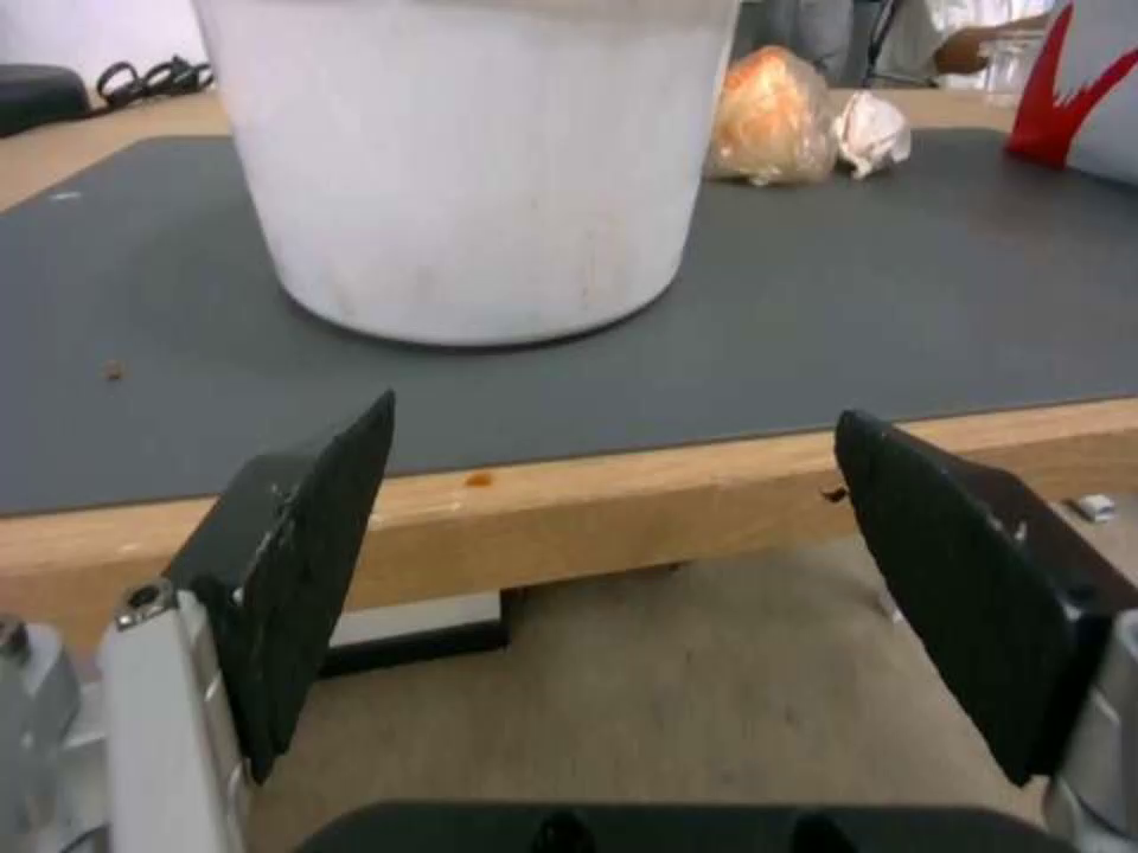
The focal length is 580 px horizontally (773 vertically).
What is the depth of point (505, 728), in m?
0.994
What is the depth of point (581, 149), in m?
0.180
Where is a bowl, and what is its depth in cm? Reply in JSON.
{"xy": [475, 167], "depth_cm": 17.4}
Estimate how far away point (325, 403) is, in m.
0.186
